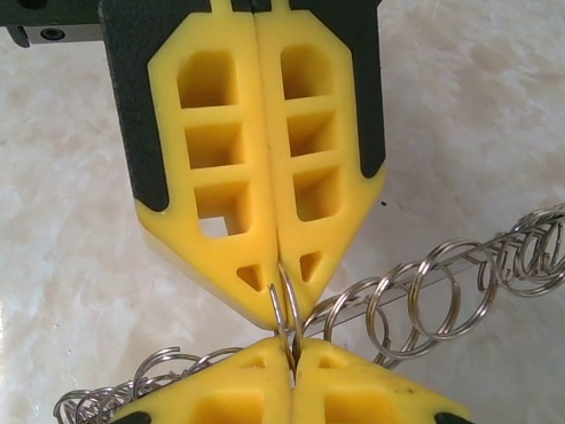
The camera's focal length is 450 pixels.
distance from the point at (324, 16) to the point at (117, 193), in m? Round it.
0.24m

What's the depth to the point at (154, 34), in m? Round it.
0.08m

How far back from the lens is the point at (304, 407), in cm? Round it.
7cm

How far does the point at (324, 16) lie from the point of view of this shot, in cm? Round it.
9cm

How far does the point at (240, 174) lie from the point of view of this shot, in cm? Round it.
8cm

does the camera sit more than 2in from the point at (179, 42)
yep

